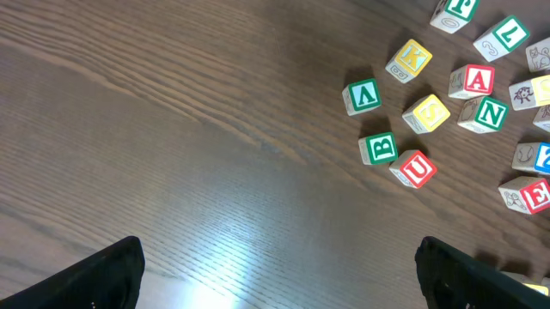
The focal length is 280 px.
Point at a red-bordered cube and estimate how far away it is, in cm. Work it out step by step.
Pixel: (413, 168)
Opposite edges: (400, 156), (426, 181)
Span in pixels = sqrt((426 - 400)^2 + (181 - 156)^2) = 36 px
True span: about 3.7 cm
Depth = focal length * true span / span in pixels = 280 * 3.7 / 36 = 28.8 cm
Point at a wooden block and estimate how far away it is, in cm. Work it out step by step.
Pixel: (411, 59)
Opposite edges: (397, 52), (420, 71)
Span in pixels = sqrt((420 - 397)^2 + (71 - 52)^2) = 30 px
True span: about 3.2 cm
Depth = focal length * true span / span in pixels = 280 * 3.2 / 30 = 29.9 cm
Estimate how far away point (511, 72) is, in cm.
32.2
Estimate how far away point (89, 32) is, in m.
0.337
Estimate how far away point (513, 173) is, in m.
0.321
